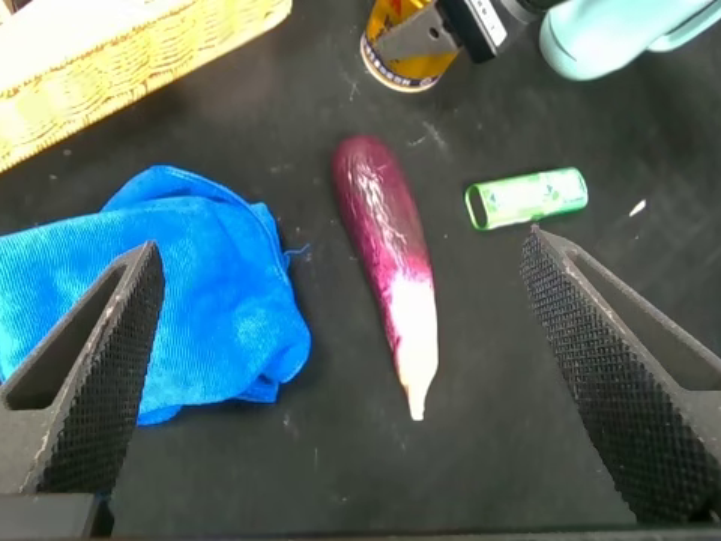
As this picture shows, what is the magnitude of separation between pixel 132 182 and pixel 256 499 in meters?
0.187

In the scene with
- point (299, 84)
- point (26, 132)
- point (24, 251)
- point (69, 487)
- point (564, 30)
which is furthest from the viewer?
point (564, 30)

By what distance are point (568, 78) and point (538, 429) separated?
0.271m

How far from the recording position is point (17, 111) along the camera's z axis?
22.9 cm

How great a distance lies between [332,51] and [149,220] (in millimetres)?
194

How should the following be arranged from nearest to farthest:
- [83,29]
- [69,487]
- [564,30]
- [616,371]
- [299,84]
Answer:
1. [69,487]
2. [616,371]
3. [83,29]
4. [299,84]
5. [564,30]

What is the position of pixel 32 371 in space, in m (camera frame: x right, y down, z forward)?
(-0.054, 0.017, 0.074)

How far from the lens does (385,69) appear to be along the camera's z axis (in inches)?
13.42

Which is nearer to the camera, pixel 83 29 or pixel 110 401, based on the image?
pixel 110 401

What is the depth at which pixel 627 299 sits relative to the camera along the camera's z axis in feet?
0.332

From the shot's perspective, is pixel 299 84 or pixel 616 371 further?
pixel 299 84

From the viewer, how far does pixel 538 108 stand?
38.8 cm

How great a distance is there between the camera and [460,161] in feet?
1.161

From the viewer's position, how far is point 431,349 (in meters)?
0.290

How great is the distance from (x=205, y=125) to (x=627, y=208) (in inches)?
12.36

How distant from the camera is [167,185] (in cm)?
26.1

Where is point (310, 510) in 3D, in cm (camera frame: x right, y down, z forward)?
(-2.8, 13.2, 26.5)

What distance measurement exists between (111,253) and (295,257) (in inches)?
4.41

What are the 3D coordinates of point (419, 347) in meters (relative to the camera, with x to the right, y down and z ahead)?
(0.033, 0.045, 0.287)

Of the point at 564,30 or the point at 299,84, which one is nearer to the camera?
the point at 299,84

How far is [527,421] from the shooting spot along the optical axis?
0.320 m

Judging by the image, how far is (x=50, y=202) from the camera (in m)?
0.261

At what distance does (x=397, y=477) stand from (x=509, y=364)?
0.104 metres
